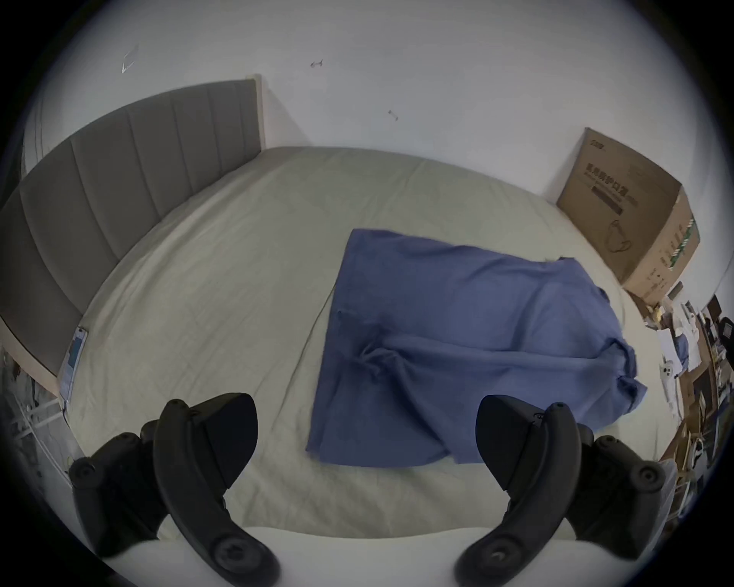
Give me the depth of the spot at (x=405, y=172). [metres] 0.611
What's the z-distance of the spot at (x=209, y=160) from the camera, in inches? 19.3
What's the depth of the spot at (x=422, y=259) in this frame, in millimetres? 326
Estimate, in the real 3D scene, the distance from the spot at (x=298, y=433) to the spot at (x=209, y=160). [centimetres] 79.1
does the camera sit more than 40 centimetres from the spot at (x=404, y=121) Yes.
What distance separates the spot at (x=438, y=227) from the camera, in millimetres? 400
